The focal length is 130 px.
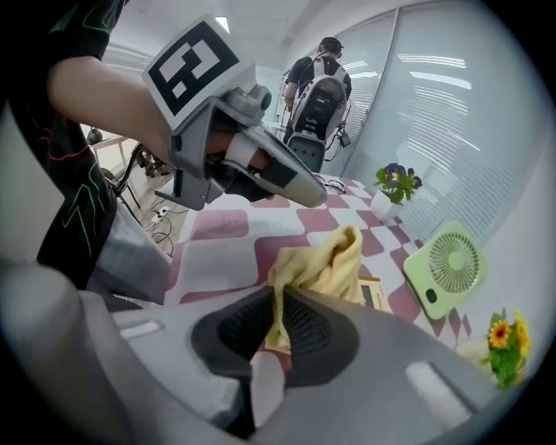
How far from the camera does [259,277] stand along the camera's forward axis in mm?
138

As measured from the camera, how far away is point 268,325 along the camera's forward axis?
9.5 centimetres

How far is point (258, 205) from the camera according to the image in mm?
234

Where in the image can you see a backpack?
[318,86]

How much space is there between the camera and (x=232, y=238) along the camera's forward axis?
0.169m

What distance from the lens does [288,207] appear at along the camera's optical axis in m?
0.250

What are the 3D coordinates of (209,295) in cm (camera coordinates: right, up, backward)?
(-6.9, -7.5, -11.1)

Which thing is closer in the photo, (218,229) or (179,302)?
(179,302)

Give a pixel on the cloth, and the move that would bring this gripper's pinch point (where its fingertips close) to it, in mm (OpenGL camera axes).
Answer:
(323,262), offset (49, 14, -10)

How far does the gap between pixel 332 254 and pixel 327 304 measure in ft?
0.190

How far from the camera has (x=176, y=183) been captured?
106 millimetres

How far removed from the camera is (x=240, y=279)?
0.434ft

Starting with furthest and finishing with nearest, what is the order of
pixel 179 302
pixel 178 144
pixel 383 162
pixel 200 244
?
pixel 383 162 > pixel 200 244 > pixel 179 302 > pixel 178 144

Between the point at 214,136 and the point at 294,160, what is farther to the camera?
the point at 294,160

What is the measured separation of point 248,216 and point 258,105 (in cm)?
15.2

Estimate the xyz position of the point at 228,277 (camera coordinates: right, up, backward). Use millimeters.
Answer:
(-54, -61, -130)

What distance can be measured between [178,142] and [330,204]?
298 millimetres

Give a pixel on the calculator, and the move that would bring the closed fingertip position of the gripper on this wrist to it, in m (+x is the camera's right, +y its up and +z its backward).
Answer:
[376, 295], offset (0.131, -0.041, -0.025)

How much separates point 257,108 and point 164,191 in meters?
0.123

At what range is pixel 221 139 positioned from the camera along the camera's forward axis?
0.081 meters
